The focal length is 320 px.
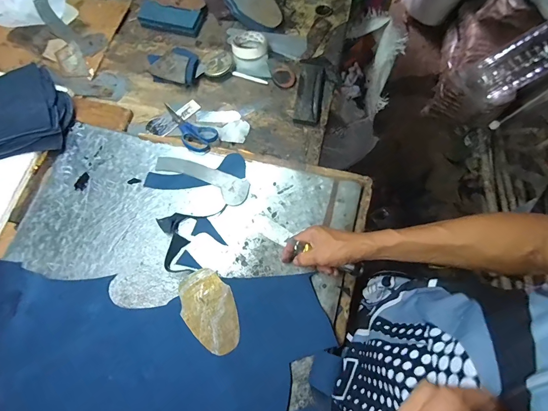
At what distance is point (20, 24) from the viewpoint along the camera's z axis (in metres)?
0.825

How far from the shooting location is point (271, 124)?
71.3 centimetres

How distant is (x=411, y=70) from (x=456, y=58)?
0.247 meters

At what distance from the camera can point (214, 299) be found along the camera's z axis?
0.570m

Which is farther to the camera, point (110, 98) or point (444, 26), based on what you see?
point (444, 26)

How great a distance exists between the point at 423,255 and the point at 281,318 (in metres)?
0.251

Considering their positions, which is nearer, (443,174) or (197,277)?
(197,277)

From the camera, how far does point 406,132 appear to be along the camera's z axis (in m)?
1.715

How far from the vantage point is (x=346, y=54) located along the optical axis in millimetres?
1095

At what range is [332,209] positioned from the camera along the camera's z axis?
0.604m

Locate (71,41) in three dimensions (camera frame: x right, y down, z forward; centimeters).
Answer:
(-50.2, -40.7, 80.2)

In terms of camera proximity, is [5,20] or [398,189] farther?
[398,189]

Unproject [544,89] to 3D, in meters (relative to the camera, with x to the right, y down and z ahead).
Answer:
(1.205, -0.515, 1.438)

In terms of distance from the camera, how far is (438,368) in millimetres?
286

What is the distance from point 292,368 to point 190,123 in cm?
52.7

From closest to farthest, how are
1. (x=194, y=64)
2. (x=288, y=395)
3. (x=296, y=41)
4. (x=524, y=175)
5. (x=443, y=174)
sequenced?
(x=288, y=395) → (x=194, y=64) → (x=296, y=41) → (x=524, y=175) → (x=443, y=174)

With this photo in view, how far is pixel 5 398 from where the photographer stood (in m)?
0.531

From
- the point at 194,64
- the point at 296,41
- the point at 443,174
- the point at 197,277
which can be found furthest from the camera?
the point at 443,174

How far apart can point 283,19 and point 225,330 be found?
74.4cm

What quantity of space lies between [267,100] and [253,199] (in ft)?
0.827

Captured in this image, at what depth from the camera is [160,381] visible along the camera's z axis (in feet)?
1.755

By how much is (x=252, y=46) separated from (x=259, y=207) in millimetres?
441

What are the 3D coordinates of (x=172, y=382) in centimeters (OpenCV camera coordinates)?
(-16.8, 29.2, 53.3)
